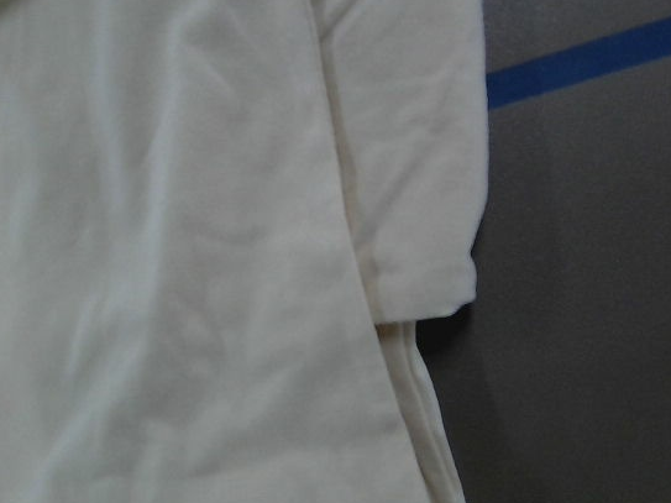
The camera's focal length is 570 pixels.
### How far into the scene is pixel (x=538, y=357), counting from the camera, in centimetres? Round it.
approx. 16 centimetres

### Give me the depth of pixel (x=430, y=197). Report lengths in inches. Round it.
approx. 6 inches

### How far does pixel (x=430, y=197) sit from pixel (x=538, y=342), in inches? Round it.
approx. 2 inches

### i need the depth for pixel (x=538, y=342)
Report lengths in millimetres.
approx. 157 millimetres

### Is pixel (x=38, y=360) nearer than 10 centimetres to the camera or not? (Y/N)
N

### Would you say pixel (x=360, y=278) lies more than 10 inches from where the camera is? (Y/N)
N

